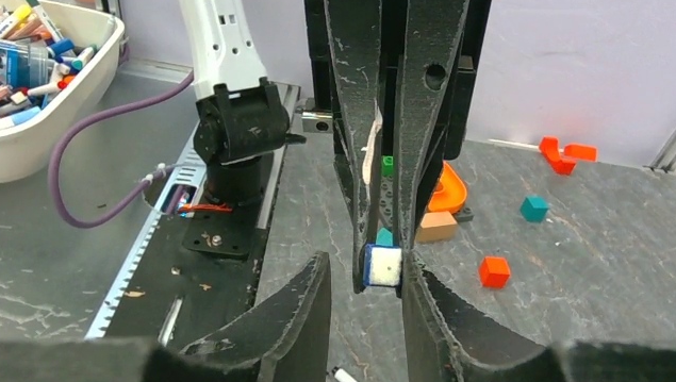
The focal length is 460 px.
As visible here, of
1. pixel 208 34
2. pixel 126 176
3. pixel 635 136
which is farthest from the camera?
pixel 635 136

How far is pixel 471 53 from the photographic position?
19.3 cm

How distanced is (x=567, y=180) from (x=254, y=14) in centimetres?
56.7

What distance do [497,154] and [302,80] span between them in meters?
0.35

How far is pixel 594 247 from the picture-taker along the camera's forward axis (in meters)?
0.60

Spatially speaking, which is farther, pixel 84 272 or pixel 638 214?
pixel 638 214

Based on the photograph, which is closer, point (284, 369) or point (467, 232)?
point (284, 369)

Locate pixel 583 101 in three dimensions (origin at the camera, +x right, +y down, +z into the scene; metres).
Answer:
(0.442, -0.161, 0.799)

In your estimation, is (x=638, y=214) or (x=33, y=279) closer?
(x=33, y=279)

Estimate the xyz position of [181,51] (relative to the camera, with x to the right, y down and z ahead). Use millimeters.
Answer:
(-255, -228, 783)

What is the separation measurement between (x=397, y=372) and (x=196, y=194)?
31.4 centimetres

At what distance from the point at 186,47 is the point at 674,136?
89.3cm

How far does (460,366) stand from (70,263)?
0.49 metres

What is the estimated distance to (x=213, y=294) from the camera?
1.487ft

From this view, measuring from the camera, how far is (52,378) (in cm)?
3.4

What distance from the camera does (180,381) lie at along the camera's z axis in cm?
4.0

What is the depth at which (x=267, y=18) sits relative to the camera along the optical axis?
2.450 feet

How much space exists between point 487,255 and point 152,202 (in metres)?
0.40

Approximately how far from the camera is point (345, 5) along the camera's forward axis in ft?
0.53

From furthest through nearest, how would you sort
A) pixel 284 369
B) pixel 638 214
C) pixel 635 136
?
1. pixel 635 136
2. pixel 638 214
3. pixel 284 369

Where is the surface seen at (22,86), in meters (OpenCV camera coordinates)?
(-0.379, -0.125, 0.586)

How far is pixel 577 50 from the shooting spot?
29.22 inches

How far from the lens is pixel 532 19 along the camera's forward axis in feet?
2.35
